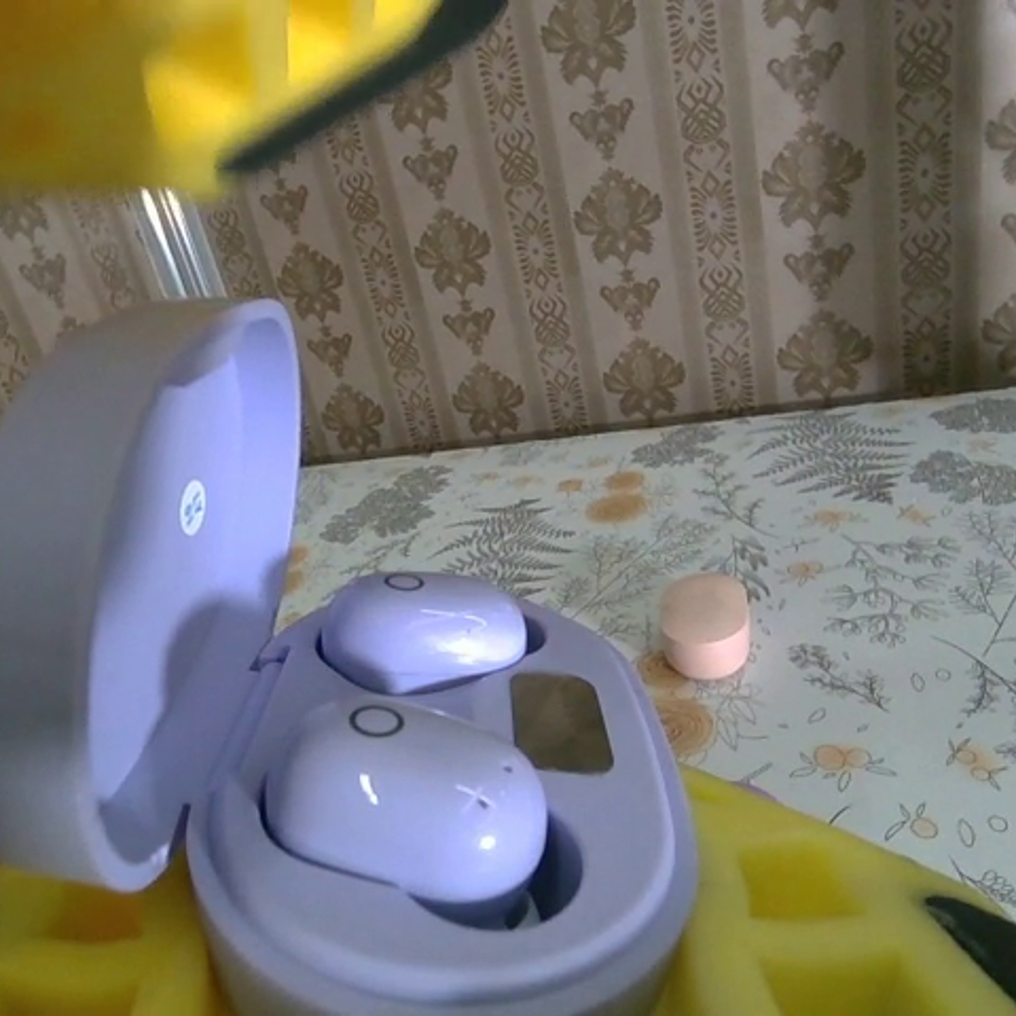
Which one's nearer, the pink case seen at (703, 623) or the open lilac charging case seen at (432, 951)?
the open lilac charging case

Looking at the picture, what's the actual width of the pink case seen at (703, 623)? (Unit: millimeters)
roughly 40 mm

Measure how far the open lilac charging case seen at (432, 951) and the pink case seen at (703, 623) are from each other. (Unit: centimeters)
roughly 34.8 cm

